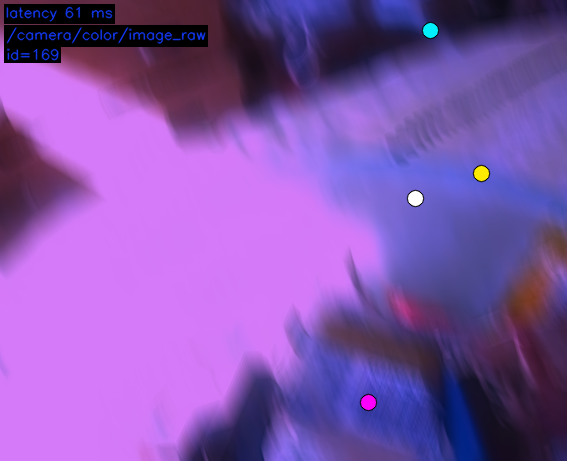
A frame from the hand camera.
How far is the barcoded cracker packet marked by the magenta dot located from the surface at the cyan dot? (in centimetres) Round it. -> 158 cm.
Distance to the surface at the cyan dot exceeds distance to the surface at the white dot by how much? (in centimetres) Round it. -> 116 cm.
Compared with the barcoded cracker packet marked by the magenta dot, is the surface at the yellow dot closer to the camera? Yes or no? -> No.
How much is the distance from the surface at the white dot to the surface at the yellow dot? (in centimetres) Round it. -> 4 cm.
